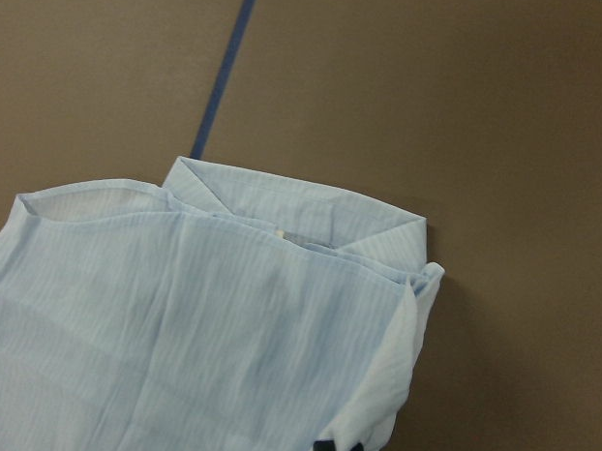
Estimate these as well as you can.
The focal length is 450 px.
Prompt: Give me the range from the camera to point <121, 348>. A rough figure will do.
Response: 15 in

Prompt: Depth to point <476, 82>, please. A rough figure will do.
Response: 12 in

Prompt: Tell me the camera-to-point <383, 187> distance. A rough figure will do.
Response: 13 in

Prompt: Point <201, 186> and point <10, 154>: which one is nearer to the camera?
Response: Point <201, 186>

